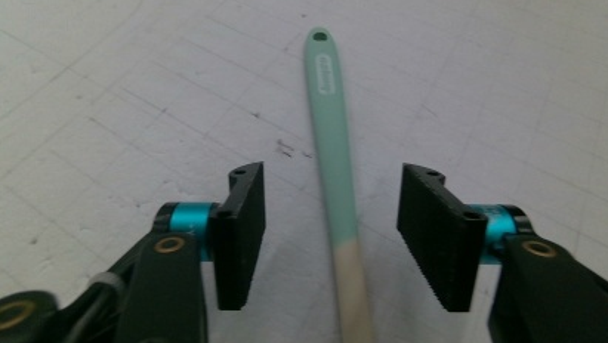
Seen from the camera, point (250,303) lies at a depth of 0.104 m.
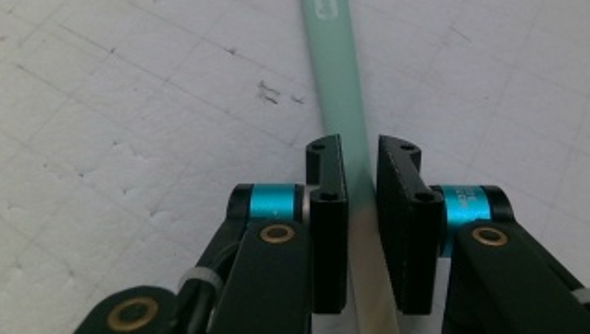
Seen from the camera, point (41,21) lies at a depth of 0.145 m.
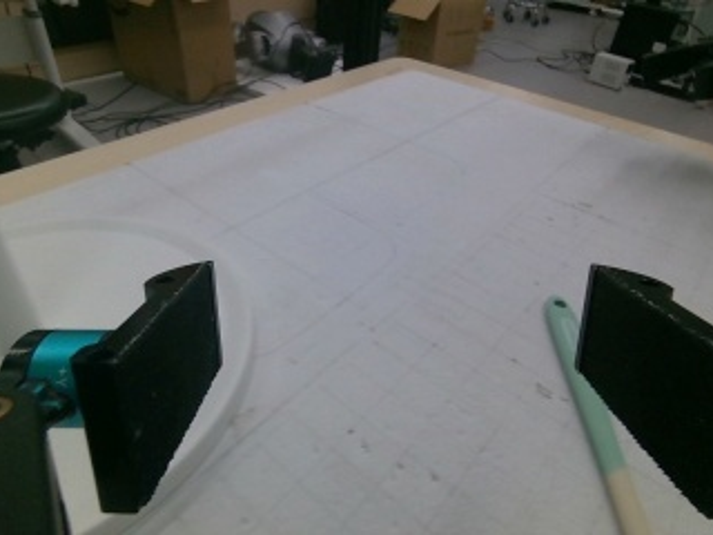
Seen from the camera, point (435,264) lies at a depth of 0.306 m.
